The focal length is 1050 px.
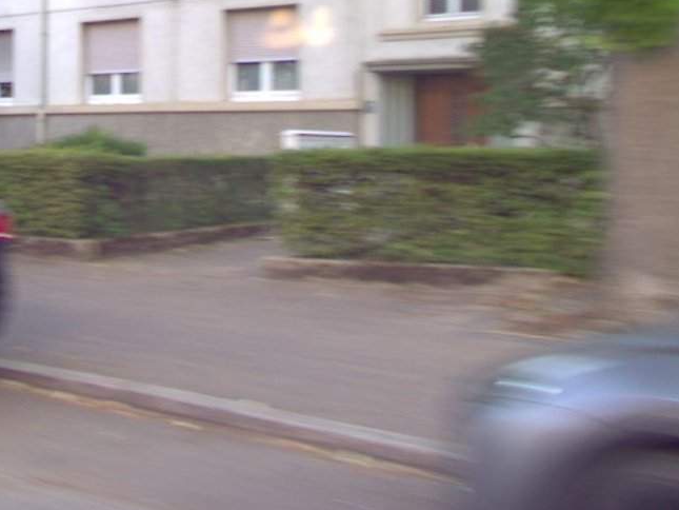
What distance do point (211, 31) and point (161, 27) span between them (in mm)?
1163

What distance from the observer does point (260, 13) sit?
1920 centimetres

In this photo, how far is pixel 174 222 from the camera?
48.8 feet

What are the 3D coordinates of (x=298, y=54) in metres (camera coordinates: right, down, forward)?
(-0.70, -3.44, 18.81)

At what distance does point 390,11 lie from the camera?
18052 mm

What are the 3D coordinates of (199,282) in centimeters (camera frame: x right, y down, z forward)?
(-139, 29, 1059)

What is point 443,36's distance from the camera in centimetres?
1757

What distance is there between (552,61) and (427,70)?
4721mm

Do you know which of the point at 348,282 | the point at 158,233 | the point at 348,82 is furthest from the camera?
the point at 348,82

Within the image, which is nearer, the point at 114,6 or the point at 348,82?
the point at 348,82

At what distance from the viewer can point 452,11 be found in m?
21.0

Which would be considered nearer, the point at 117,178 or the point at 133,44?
the point at 117,178

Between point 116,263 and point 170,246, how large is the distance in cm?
137

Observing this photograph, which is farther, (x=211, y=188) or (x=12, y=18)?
(x=12, y=18)

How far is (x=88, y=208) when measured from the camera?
1219 cm

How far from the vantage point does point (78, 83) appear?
69.3 ft

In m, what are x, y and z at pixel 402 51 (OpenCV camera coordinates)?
(1.04, -3.28, 17.94)

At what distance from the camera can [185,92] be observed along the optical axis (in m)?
19.8

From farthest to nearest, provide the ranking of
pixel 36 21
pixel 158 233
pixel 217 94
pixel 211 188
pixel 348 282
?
pixel 36 21 > pixel 217 94 > pixel 211 188 > pixel 158 233 > pixel 348 282

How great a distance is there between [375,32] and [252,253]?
6344mm

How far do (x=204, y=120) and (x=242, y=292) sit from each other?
10064mm

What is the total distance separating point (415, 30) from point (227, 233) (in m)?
5.44

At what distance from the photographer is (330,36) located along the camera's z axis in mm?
18415
